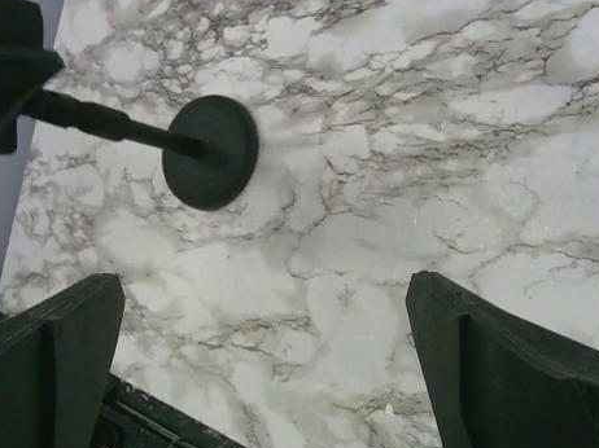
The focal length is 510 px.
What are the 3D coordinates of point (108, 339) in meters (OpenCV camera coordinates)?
(-0.051, 0.031, 0.135)

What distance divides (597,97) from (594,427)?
0.30 metres

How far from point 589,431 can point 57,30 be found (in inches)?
32.84

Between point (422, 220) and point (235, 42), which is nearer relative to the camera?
point (422, 220)

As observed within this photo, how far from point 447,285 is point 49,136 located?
0.70 m

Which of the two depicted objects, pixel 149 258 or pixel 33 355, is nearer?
pixel 33 355

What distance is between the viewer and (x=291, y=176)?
434mm

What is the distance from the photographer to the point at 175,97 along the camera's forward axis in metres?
0.54

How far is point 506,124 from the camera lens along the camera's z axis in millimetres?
336

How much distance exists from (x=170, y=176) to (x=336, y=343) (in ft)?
0.79

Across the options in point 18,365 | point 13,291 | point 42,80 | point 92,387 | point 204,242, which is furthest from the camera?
point 13,291

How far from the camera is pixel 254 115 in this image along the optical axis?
470 mm

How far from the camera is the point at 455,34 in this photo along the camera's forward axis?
14.46 inches

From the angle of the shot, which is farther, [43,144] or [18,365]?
[43,144]

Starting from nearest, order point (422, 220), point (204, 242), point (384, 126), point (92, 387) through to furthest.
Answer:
1. point (92, 387)
2. point (422, 220)
3. point (384, 126)
4. point (204, 242)

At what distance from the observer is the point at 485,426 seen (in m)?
0.10

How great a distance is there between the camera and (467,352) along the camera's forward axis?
0.341ft

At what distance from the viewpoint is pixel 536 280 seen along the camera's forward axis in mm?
312

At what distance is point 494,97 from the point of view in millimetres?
344

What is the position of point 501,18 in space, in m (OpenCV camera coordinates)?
(0.138, -0.141, 0.349)

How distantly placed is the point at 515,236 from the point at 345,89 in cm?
17.9

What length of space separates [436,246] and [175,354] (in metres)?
0.27

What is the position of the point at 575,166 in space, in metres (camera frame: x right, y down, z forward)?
(0.166, -0.035, 0.309)
